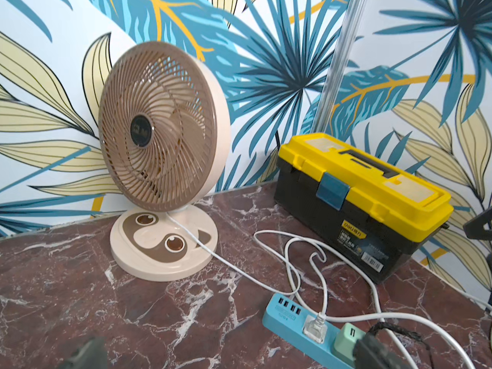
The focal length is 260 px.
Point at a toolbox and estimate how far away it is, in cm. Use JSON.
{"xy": [369, 206], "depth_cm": 50.3}
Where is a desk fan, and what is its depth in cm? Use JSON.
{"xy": [164, 115], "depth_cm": 36.2}
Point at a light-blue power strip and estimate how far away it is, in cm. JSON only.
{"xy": [284, 317], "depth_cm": 41.3}
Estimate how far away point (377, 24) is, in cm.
67.4
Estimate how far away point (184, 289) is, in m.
0.46
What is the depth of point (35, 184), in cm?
50.3
